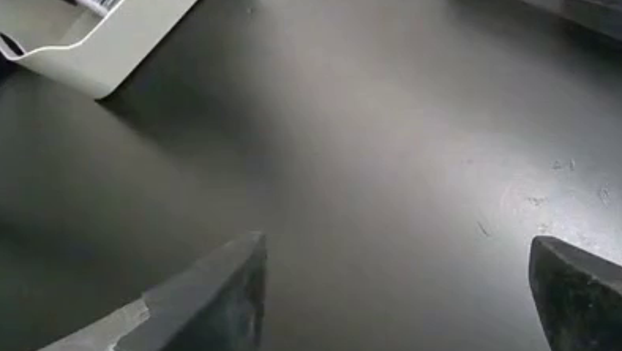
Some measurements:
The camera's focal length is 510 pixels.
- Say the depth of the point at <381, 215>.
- 32.4 centimetres
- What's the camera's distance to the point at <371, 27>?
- 38.6 centimetres
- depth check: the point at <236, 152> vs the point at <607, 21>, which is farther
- the point at <236, 152>
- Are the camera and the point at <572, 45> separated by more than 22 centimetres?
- yes
